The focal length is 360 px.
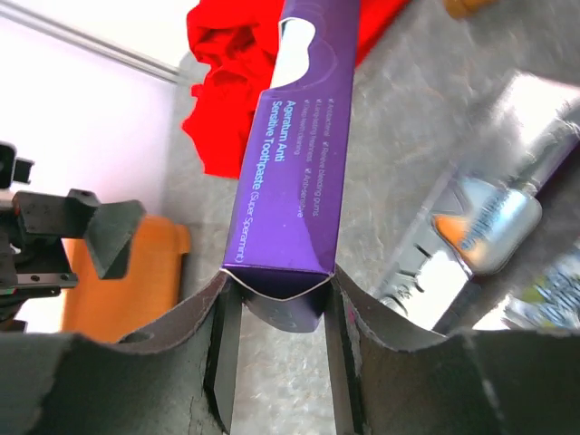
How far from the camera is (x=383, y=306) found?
0.094 metres

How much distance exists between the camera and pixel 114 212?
265mm

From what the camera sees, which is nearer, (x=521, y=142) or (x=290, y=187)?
(x=290, y=187)

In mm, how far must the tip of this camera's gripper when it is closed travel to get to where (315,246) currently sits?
36

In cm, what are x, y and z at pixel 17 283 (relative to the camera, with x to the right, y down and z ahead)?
(-17.9, 4.3, 23.2)

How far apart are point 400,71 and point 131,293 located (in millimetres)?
447

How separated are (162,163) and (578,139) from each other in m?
0.685

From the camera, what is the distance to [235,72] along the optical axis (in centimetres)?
39.7

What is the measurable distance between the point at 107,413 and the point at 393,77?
330mm

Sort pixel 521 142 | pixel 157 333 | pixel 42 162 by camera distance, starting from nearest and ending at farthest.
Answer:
pixel 157 333, pixel 521 142, pixel 42 162

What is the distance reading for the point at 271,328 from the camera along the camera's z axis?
0.384m

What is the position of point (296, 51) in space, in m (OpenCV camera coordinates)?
(0.004, -0.077, 0.162)

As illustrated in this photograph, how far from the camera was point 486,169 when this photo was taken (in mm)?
202

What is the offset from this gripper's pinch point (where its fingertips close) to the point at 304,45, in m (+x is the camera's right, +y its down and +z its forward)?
(0.010, -0.100, 0.013)

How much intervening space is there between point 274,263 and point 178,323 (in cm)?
4.0

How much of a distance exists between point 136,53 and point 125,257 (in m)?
0.663

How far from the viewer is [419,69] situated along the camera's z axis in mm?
293

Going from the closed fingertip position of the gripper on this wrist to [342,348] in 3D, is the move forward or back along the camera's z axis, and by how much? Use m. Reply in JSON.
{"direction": "back", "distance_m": 0.055}

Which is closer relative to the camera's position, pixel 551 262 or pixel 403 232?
pixel 551 262

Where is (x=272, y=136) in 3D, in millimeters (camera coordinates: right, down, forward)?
(-6, -32, 139)

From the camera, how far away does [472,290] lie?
0.757ft

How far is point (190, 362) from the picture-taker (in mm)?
63

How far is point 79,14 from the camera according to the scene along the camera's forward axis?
67.0cm

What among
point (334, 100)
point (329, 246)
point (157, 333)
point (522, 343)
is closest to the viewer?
point (522, 343)

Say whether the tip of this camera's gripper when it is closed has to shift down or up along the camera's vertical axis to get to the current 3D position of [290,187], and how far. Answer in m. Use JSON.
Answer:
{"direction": "up", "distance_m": 0.032}

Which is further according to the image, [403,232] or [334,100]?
[403,232]

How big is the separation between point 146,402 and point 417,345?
0.046 m
